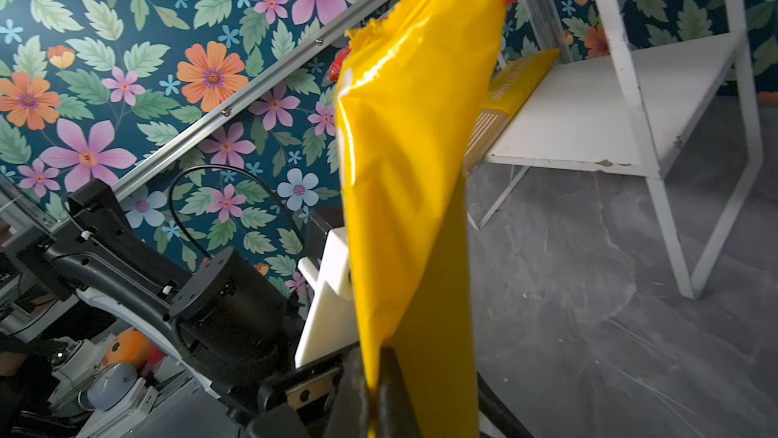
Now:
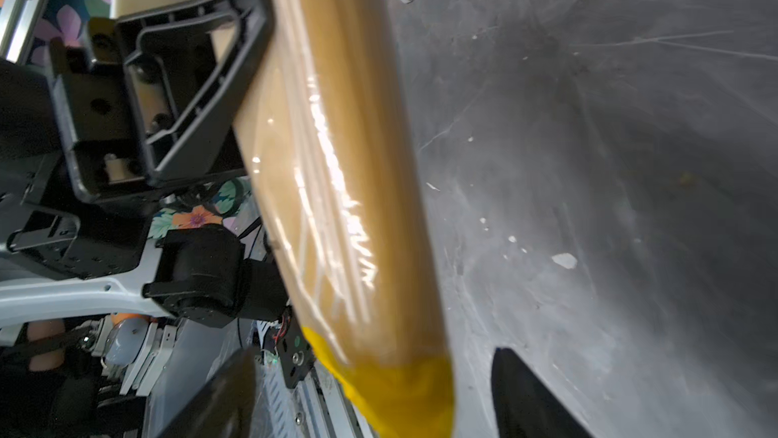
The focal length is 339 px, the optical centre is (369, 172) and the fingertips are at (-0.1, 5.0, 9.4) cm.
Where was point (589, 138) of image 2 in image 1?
[596, 436]
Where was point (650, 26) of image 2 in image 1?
[649, 376]
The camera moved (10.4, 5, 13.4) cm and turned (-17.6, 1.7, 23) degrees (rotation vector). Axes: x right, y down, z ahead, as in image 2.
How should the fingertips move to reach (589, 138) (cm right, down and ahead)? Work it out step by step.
Same point in image 1: (596, 436)
Lens distortion: small, but non-square pixels can throw off triangulation
Depth by eye ≈ 21.5 cm
Right of the camera ≈ 13.9 cm
Down from the camera ≈ -2.0 cm
Offset = (right, down, depth) - fingertips = (13.9, -2.0, 21.5) - (-0.1, 5.0, 9.4) = (14.0, -7.0, 12.1) cm
Between the fingers? no
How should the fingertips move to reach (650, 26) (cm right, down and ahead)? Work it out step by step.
Same point in image 1: (649, 376)
Lens distortion: small, but non-square pixels can throw off triangulation
Depth by eye ≈ 20.9 cm
Right of the camera ≈ 17.4 cm
Down from the camera ≈ -8.5 cm
Offset = (right, down, depth) - fingertips = (17.4, -8.5, 20.9) - (-0.1, 5.0, 9.4) = (17.5, -13.5, 11.5) cm
Between the fingers? no
